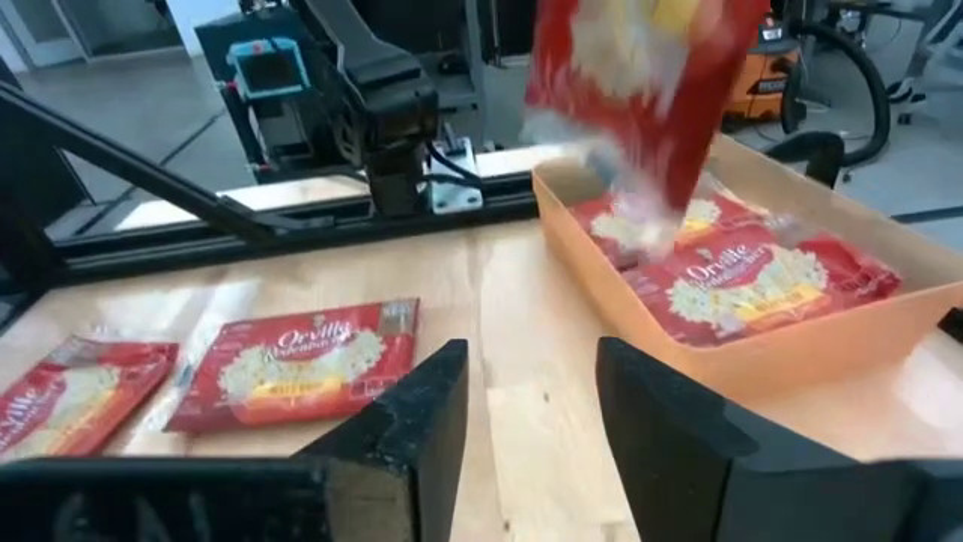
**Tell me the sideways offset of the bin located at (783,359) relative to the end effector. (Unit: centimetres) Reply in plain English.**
To line the gripper up with the bin located at (783,359), it needs to move 14.8 centimetres to the right.

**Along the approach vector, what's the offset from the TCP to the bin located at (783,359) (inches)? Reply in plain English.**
The forward distance from the fingertips along the gripper's axis to the bin located at (783,359) is 5.0 inches.

